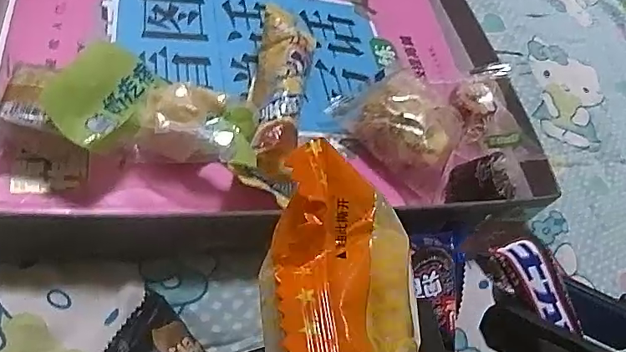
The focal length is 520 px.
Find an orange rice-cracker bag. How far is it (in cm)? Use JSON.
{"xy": [337, 292], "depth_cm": 8.1}
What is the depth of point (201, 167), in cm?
22.5
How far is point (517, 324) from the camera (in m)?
0.165
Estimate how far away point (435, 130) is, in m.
0.262
